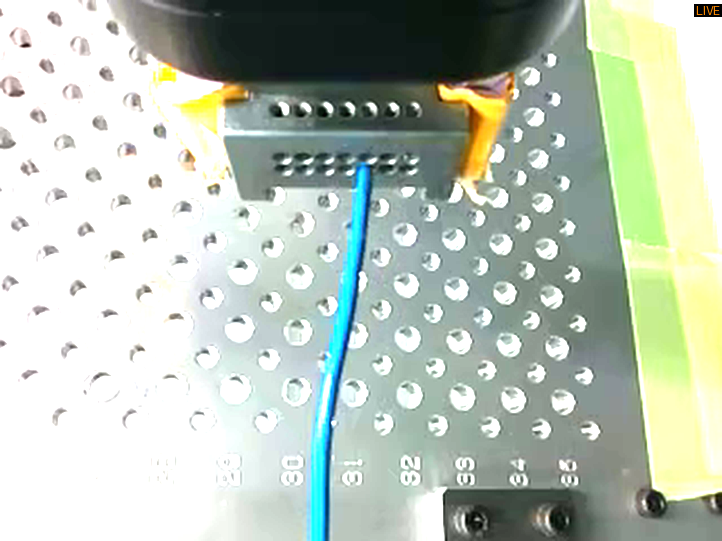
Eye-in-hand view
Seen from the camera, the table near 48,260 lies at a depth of 21.8 cm.
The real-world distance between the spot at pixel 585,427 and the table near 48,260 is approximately 19.6 cm.
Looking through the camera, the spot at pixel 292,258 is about 24.1 cm away.
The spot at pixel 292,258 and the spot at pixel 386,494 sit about 8.6 cm from each other.
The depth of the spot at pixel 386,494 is 22.5 cm.
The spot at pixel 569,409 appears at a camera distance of 25.3 cm.
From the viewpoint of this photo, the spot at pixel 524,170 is 28.0 cm away.
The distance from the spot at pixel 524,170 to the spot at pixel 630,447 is 11.5 cm.
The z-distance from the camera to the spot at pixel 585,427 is 25.4 cm.
